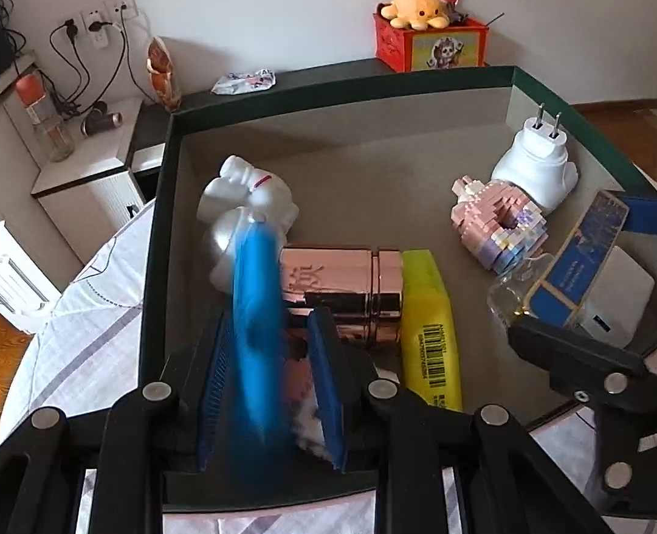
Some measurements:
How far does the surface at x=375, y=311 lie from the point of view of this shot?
14.6 cm

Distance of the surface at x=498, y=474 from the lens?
5.9 cm

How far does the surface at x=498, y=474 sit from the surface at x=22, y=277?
108.9 cm

